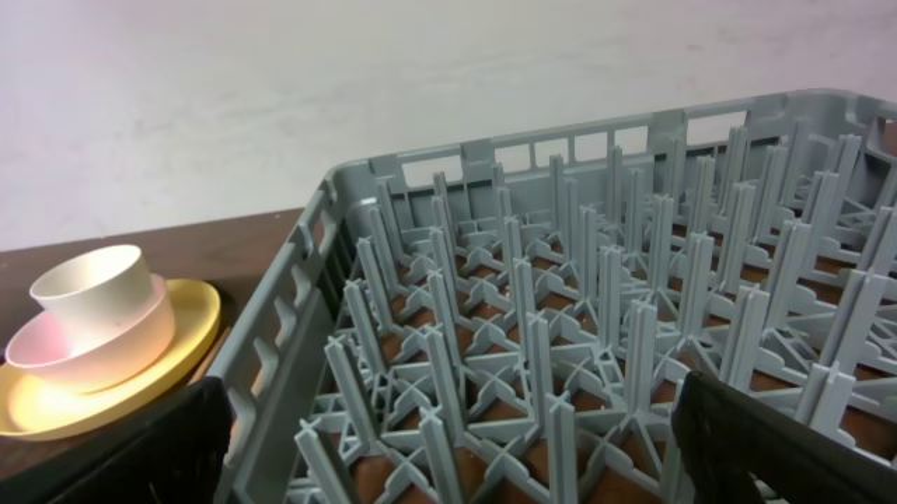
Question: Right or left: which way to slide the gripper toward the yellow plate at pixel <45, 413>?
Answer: Left.

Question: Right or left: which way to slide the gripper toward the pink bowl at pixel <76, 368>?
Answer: Left.

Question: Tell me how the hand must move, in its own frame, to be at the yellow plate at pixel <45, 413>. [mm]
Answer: Left 313mm, then down 192mm, then forward 193mm.

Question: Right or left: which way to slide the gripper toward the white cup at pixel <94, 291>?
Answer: Left.

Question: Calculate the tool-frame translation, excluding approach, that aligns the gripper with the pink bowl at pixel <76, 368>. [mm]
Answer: Left 279mm, then down 152mm.

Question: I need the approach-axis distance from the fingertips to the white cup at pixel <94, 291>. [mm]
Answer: About 218mm.

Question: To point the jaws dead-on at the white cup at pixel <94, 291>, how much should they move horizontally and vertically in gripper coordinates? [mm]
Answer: Left 262mm, then down 96mm.

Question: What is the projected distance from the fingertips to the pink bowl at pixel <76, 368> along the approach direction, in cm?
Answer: About 19.8cm.

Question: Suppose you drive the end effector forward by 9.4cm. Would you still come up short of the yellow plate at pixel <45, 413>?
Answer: Yes.

